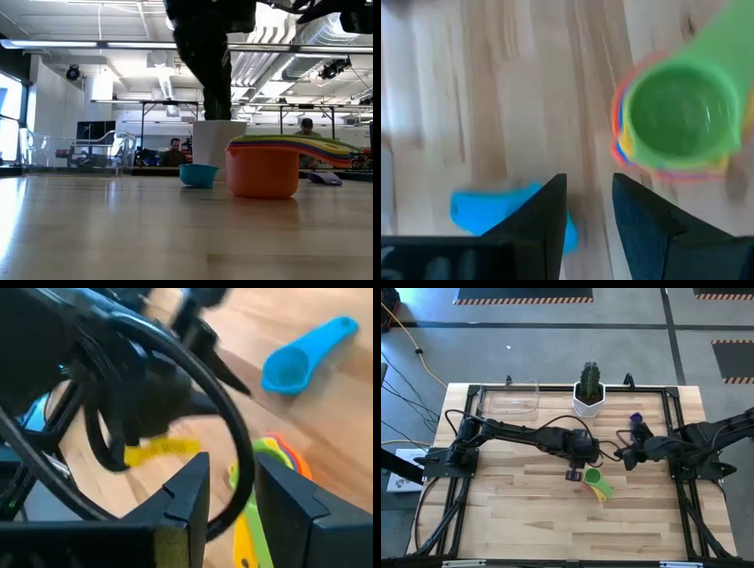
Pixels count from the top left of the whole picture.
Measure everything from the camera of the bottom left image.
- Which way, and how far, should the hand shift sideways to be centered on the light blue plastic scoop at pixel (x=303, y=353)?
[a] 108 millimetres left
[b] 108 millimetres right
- [b] 108 millimetres right
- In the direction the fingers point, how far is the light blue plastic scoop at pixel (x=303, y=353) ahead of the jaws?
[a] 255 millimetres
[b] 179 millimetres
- [a] 255 millimetres
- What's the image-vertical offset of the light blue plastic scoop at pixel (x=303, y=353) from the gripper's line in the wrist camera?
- 8 millimetres up
